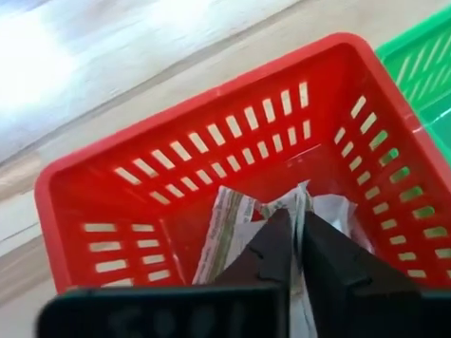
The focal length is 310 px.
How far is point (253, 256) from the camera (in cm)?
7.1
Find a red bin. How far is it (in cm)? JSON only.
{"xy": [192, 167], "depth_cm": 12.0}
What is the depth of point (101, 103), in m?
0.165
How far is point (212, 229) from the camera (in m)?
0.129
